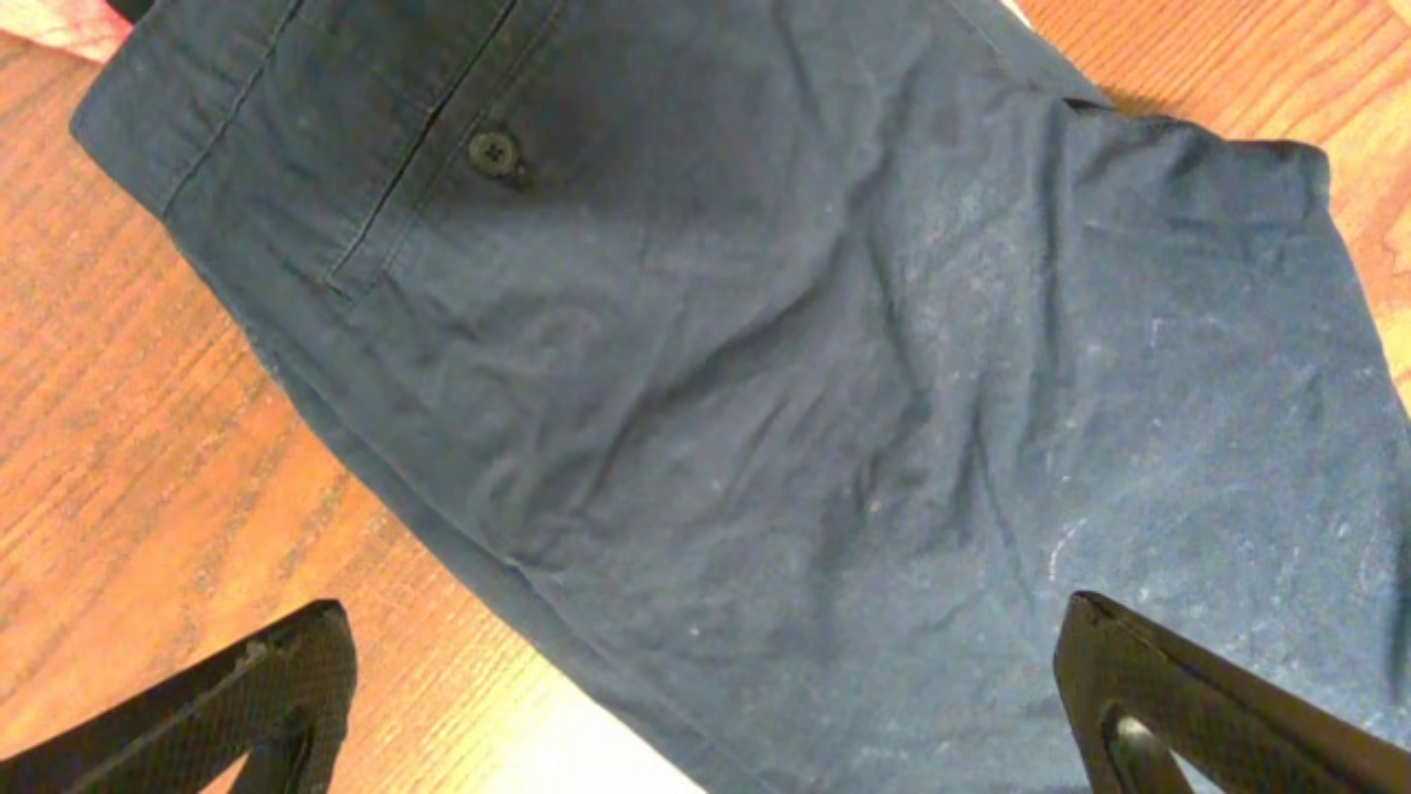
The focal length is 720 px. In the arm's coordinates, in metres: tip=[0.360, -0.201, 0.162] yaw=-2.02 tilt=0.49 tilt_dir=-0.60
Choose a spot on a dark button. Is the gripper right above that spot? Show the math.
Dark button: at (492, 144)
Where the gripper would land: (664, 519)
Error right in the picture ≈ -0.059 m
Error up in the picture ≈ 0.125 m
Picture right, in the arm's axes = (cos(yaw), sin(yaw)) = (cos(-2.02), sin(-2.02)) = (-0.434, -0.901)
Picture up, in the arm's axes = (-sin(yaw), cos(yaw)) = (0.901, -0.434)
Move = error right × picture right + error up × picture up = -0.059 × (-0.434, -0.901) + 0.125 × (0.901, -0.434) = (0.138, -0.001) m
Goal = tip + move = (0.360, -0.201) + (0.138, -0.001) = (0.498, -0.202) m
Length of the move = √(0.138² + (-0.001)²) = 0.138 m
Lined up (within 0.02 m)? 0.138 ≥ 0.02, so no
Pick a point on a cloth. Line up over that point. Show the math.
Cloth: at (821, 349)
Where the gripper would land: (664, 519)
Error right in the picture ≈ 0.053 m
Error up in the picture ≈ 0.059 m
Picture right, in the arm's axes = (cos(yaw), sin(yaw)) = (cos(-2.02), sin(-2.02)) = (-0.434, -0.901)
Picture up, in the arm's axes = (-sin(yaw), cos(yaw)) = (0.901, -0.434)
Move = error right × picture right + error up × picture up = 0.053 × (-0.434, -0.901) + 0.059 × (0.901, -0.434) = (0.030, -0.073) m
Goal = tip + move = (0.360, -0.201) + (0.030, -0.073) = (0.390, -0.274) m
Length of the move = √(0.030² + (-0.073)²) = 0.079 m
Lined up before the move (within 0.02 m)? 0.079 ≥ 0.02, so no
